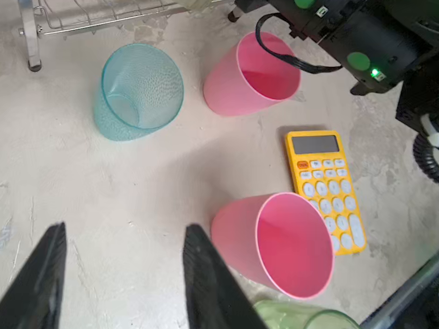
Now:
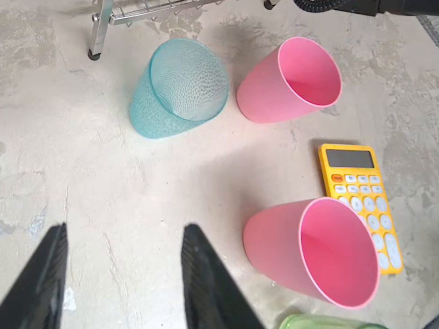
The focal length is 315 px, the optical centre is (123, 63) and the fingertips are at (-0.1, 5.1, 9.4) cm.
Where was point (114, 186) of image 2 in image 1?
[80, 192]
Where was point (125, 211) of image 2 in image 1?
[92, 217]
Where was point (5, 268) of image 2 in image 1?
out of view
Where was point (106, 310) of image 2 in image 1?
[76, 315]
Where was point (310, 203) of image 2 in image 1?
[269, 197]
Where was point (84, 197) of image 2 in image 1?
[50, 206]
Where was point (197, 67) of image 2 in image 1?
[155, 70]
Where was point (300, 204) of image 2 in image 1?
[259, 199]
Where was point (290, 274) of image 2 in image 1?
[251, 266]
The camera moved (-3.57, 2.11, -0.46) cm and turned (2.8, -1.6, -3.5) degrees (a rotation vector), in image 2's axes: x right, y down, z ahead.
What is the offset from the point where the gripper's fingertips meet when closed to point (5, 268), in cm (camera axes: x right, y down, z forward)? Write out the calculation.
Match in image 1: out of view, so can't triangulate
Depth by eye ≈ 29.5 cm
Right of the camera ≈ -11.0 cm
Down from the camera ≈ 18.1 cm
From the fingertips = (right, down, depth) - fingertips = (-11.0, 18.1, 29.5) - (-0.1, 5.1, 9.4) = (-10.9, 13.0, 20.1) cm
Between the fingers? no
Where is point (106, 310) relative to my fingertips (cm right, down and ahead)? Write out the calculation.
Match in image 1: (76, 315)
Lens distortion: small
With the camera's turn undone = (76, 315) rotated by (-2.8, 1.6, 3.5) degrees = (67, 337)
Disparity in x = 67 - 106 = -39 px
Pixels from centre = 67 - 123 = -56 px
Depth = (focal length · move right - pixels from centre · move ahead) / disparity = (315 · (-3.57) - (-56) · (-0.46)) / (-39) = (-1124.55 - 25.76) / (-39) = -1150.31 / (-39) = 29.5 cm
Right of the camera ≈ -1.6 cm
Down from the camera ≈ 21.8 cm
From the fingertips = (right, down, depth) - fingertips = (-1.6, 21.8, 29.5) - (-0.1, 5.1, 9.4) = (-1.5, 16.7, 20.1) cm
Between the fingers? no
